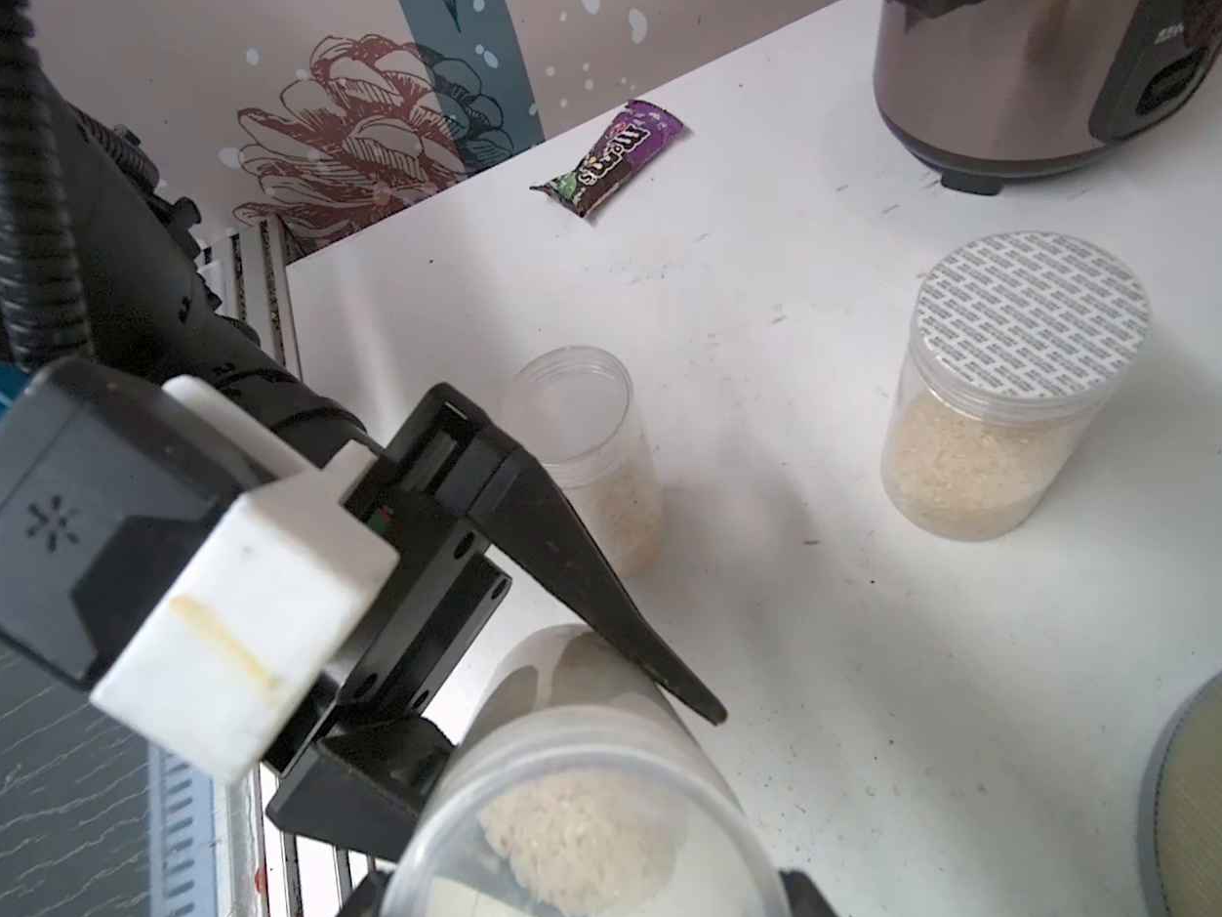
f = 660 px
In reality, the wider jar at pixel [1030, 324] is 3.2 in wide.
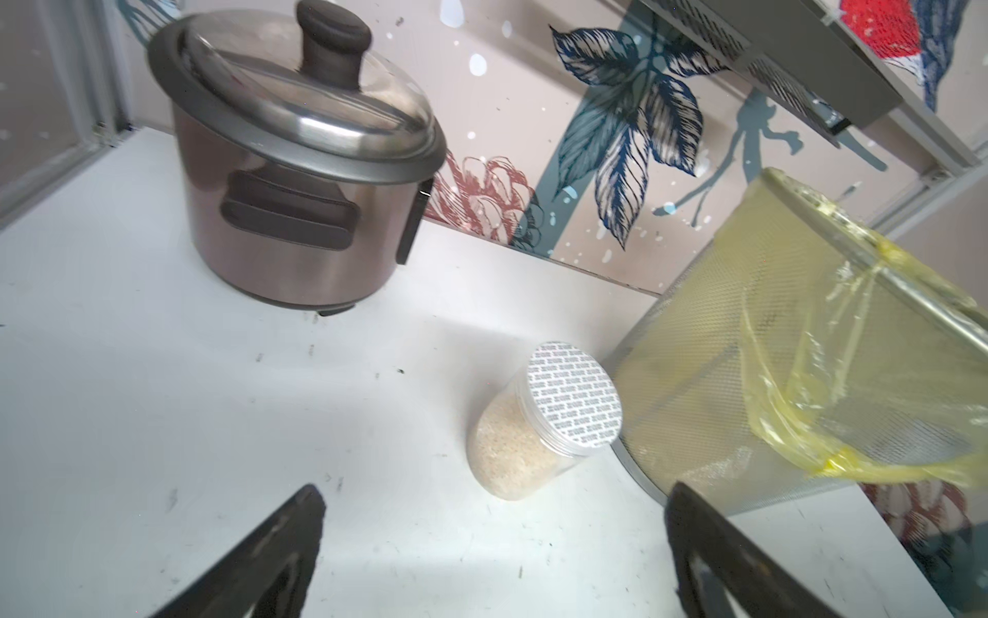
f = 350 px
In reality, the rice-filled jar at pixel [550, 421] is 3.0 in wide.
